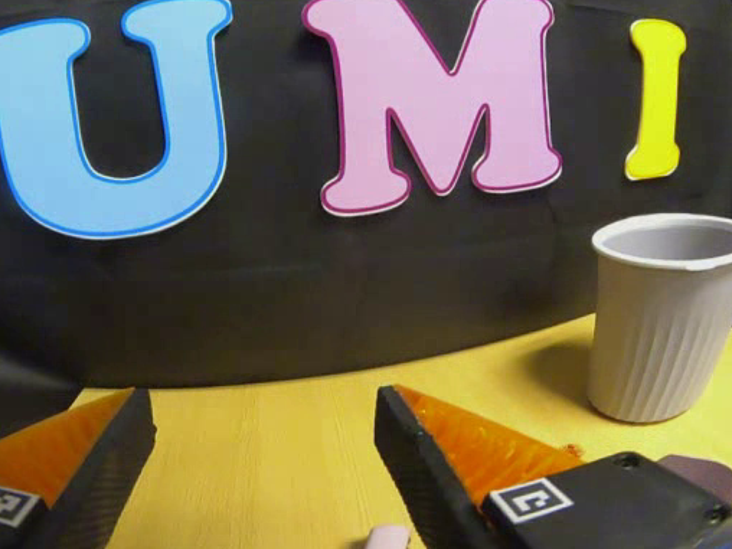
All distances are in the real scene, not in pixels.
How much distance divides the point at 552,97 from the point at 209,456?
0.717 meters

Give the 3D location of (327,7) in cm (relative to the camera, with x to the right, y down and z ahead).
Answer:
(-2.8, -34.0, 44.3)

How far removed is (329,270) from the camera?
603mm

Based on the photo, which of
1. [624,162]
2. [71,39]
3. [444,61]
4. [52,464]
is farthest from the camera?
[624,162]

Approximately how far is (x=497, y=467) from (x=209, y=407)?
0.620 meters

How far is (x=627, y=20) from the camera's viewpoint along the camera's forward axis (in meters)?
0.566

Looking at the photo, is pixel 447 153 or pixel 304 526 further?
pixel 447 153

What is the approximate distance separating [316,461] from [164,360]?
0.270 m

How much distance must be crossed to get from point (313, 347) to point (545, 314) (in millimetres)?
397

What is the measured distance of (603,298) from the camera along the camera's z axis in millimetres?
517

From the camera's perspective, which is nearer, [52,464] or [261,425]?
[52,464]

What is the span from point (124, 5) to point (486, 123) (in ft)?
1.577

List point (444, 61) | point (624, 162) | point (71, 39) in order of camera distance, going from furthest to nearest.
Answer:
point (624, 162) > point (444, 61) > point (71, 39)

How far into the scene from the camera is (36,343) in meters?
0.540

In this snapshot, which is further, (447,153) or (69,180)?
(447,153)

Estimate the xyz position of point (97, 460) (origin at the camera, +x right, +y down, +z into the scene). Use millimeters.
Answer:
(-63, 58, 95)

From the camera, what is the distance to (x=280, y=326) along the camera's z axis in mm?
629

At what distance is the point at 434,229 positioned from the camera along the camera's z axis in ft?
2.033

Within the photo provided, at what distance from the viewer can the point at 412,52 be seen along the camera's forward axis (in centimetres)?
49.5

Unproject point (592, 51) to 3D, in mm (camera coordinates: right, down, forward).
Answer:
(372, -348, 567)

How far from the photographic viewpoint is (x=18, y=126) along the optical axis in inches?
15.43

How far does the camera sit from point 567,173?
2.110 ft

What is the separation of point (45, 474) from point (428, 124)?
0.554 meters
